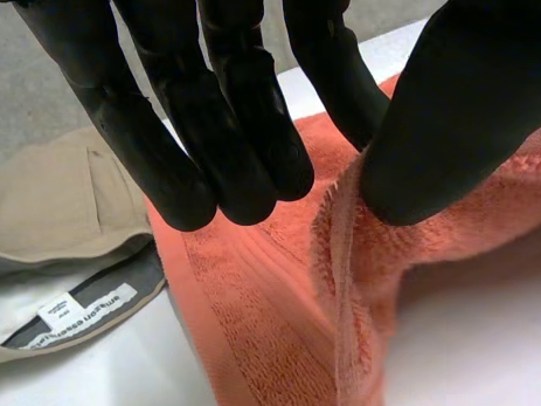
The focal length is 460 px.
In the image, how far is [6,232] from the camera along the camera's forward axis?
1.062 feet

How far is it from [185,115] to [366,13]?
0.682m

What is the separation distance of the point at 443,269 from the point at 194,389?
132 millimetres

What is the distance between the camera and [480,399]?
0.535 ft

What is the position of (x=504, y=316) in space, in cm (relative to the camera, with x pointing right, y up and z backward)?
(10.2, -4.9, -19.0)

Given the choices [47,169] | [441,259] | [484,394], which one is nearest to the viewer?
[484,394]

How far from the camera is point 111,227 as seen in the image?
32.3cm

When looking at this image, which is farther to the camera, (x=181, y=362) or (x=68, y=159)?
(x=68, y=159)

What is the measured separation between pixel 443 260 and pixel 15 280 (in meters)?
0.260

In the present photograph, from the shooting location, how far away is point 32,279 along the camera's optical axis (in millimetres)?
296

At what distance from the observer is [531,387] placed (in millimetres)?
161

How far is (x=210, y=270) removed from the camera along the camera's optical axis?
263mm

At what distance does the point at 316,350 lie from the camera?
0.197 metres

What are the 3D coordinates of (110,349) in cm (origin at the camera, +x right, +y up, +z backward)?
(-8.6, -7.9, -24.8)

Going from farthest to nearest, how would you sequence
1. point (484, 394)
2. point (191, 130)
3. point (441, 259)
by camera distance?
point (441, 259) → point (484, 394) → point (191, 130)

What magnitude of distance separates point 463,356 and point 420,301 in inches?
1.35

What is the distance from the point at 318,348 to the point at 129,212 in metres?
0.198

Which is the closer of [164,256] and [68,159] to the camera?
[164,256]

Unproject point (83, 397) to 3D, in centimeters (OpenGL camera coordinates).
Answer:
(-9.1, -9.5, -22.3)

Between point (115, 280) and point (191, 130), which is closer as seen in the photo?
point (191, 130)

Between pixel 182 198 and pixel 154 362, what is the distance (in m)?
0.146

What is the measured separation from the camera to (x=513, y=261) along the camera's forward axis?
0.214m

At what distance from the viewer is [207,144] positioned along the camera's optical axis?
120mm
